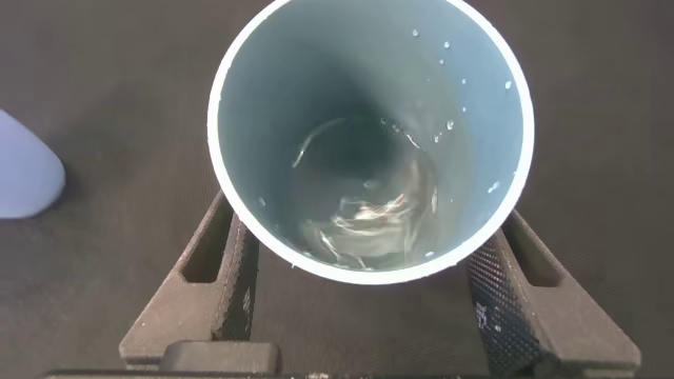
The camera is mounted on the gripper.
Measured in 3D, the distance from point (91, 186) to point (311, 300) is 181 mm.
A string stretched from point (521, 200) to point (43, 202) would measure 330 mm.
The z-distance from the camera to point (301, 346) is 207 mm.
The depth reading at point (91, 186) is 247 mm.
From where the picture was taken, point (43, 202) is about 238 mm away.
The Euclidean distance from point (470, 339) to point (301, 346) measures 101 mm.
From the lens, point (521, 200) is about 227 mm away.
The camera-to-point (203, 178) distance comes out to 242 mm.
